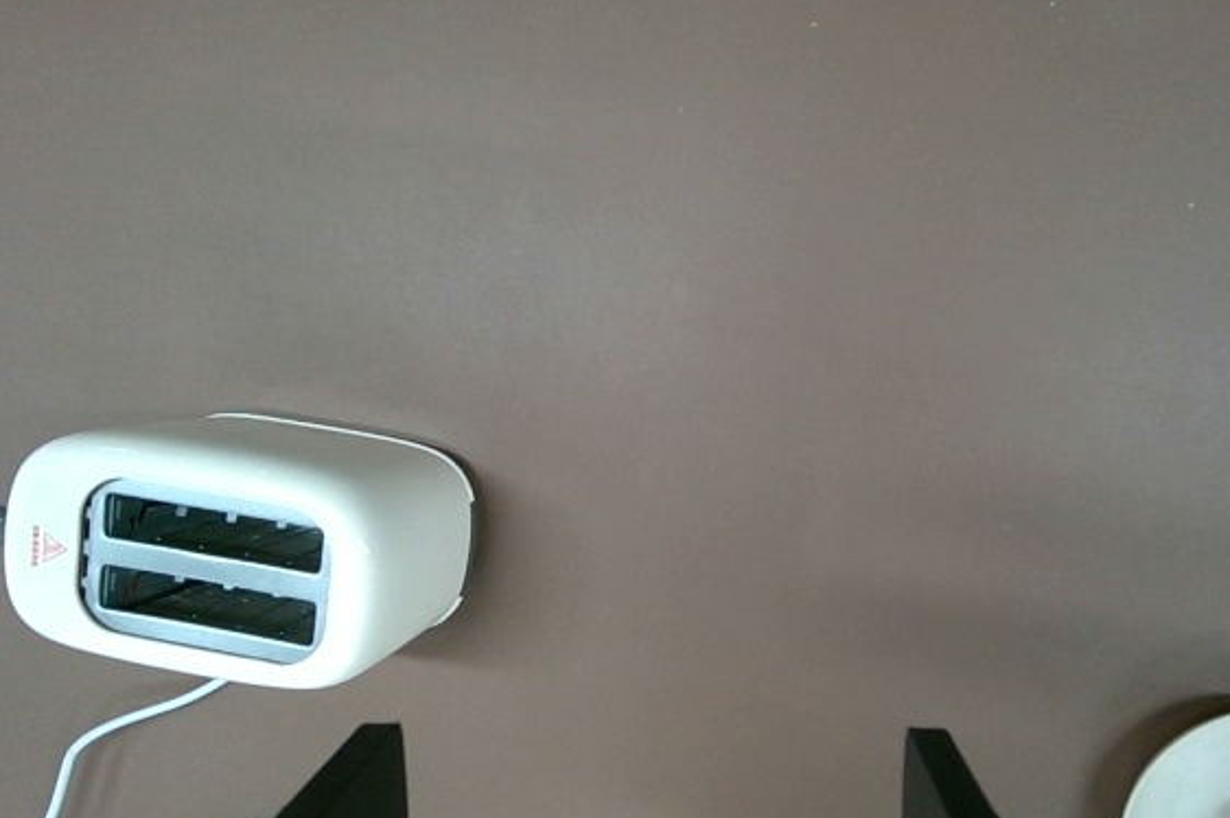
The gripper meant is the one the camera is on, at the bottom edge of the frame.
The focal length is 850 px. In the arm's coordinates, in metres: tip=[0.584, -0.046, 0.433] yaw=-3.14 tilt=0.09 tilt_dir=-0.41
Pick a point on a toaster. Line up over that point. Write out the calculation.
Toaster: pixel (241, 558)
Where the gripper would land: (743, 512)
Offset right in the picture ≈ -0.276 m
Offset up in the picture ≈ -0.006 m
Picture right, in the arm's axes = (cos(yaw), sin(yaw)) = (cos(-3.14), sin(-3.14)) = (-1.000, -0.002)
Picture up, in the arm's axes = (-sin(yaw), cos(yaw)) = (0.002, -1.000)
Move = offset right × picture right + offset up × picture up = -0.276 × (-1.000, -0.002) + (-0.006) × (0.002, -1.000) = (0.276, 0.007) m
New position = tip + move = (0.584, -0.046) + (0.276, 0.007) = (0.860, -0.039) m
Distance to move = √(0.276² + 0.007²) = 0.276 m
Lined up already (within 0.02 m)? 0.276 ≥ 0.02, so no
